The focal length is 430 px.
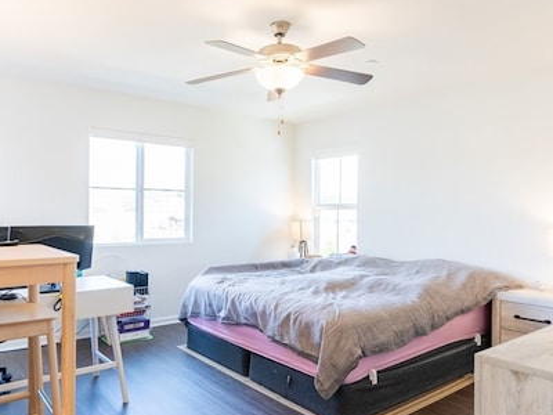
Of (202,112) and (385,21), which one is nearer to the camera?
(385,21)

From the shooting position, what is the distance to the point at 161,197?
15.8 ft

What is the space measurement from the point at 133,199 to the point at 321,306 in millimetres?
2717

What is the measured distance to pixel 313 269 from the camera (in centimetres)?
450

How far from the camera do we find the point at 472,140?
14.0ft

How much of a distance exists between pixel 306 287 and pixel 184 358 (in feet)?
4.04

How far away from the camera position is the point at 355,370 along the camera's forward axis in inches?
99.2

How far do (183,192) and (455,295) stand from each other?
10.1ft

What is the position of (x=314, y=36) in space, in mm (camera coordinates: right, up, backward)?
(250, 1169, -3008)

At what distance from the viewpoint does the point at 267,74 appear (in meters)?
2.68

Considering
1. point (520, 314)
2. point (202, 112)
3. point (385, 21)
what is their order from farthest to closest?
point (202, 112) → point (520, 314) → point (385, 21)

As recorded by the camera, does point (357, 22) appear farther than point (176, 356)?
No

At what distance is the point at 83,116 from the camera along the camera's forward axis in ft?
13.7

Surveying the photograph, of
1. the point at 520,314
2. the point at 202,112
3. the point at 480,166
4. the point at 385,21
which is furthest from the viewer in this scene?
the point at 202,112

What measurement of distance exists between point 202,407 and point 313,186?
3.62m

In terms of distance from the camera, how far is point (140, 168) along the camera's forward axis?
4.65 metres

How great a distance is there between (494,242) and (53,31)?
13.1ft

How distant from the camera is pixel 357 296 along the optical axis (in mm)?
3234

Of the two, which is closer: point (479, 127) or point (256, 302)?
point (256, 302)

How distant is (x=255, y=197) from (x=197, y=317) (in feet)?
7.53

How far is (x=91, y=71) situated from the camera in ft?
12.1

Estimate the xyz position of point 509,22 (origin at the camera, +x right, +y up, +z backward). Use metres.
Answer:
(1.47, 1.17, -2.89)

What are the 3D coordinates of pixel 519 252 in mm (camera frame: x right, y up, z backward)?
(2101, -399, -3900)
